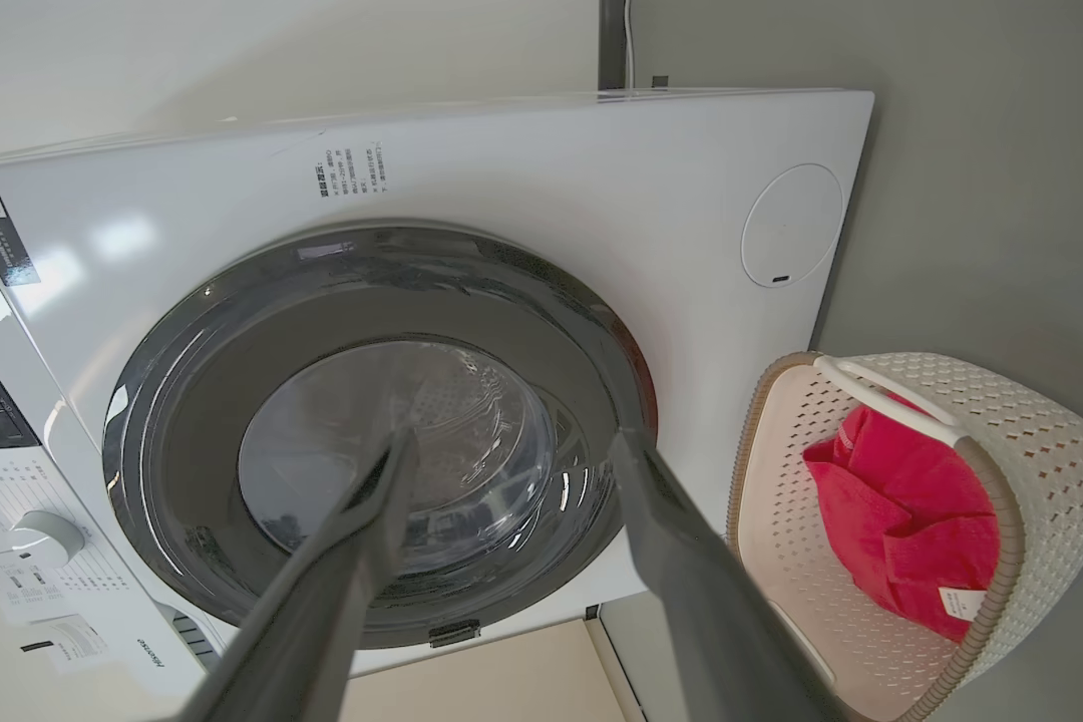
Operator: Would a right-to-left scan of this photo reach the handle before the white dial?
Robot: yes
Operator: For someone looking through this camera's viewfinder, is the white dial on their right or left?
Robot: left
